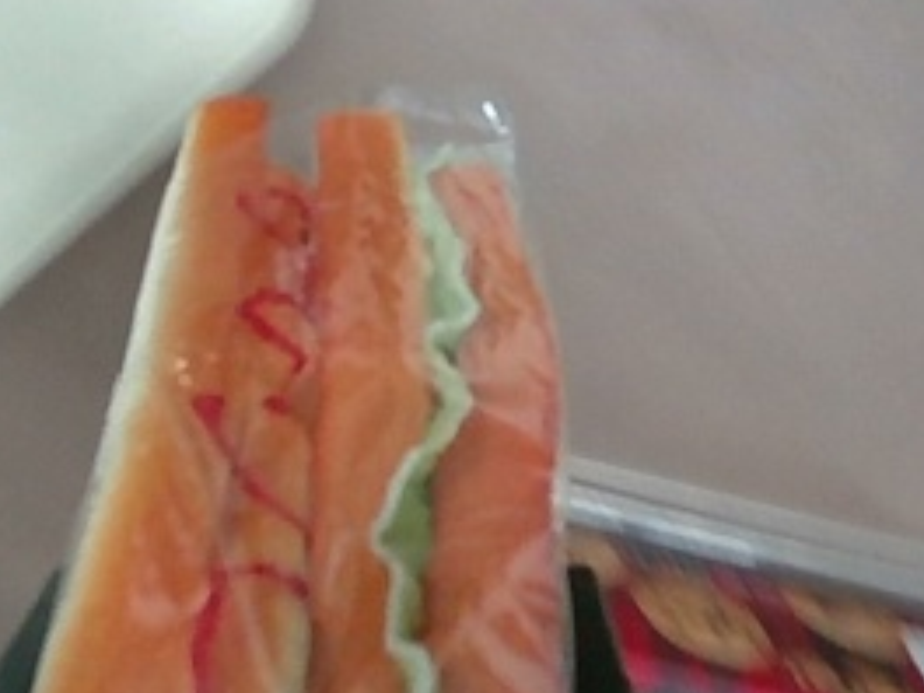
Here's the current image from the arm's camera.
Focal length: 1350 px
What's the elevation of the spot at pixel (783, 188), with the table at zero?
It's 0.0 centimeters up.
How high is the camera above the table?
The camera is at 50.0 centimeters.
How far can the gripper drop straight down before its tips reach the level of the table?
I'd estimate 35.3 centimeters.
